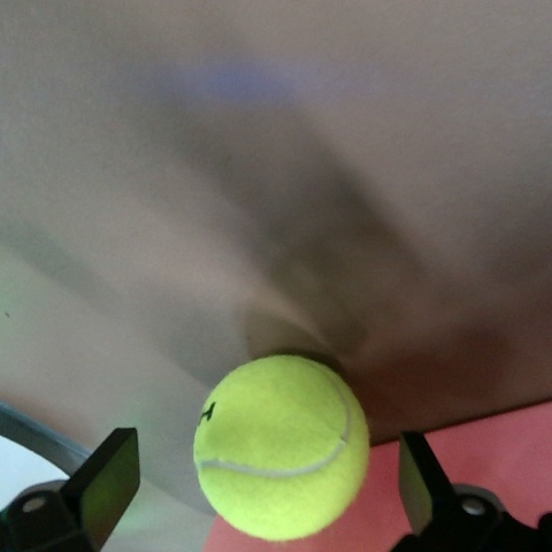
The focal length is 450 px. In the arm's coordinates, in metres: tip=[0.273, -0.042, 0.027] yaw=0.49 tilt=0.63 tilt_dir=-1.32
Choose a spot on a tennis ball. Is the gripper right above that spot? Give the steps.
Tennis ball: at (282, 449)
Spot straight below the gripper: (272, 439)
Offset right in the image ~ 0.006 m
Offset up in the image ~ 0.020 m, after correcting for the viewing angle (in raw pixels, the point is below the landing spot)
Image right, in the arm's axes = (cos(yaw), sin(yaw)) = (cos(0.49), sin(0.49)) = (0.882, 0.471)
Image up, in the arm's axes = (-sin(yaw), cos(yaw)) = (-0.471, 0.882)
Move = offset right * image right + offset up * image up = 0.006 * (0.882, 0.471) + 0.020 * (-0.471, 0.882) = (-0.004, 0.020) m
New position = tip + move = (0.273, -0.042) + (-0.004, 0.020) = (0.269, -0.022) m
Distance to move = sqrt((-0.004)**2 + 0.020**2) = 0.02040 m
Lined up (within 0.02 m)? 0.02040 >= 0.02, so no
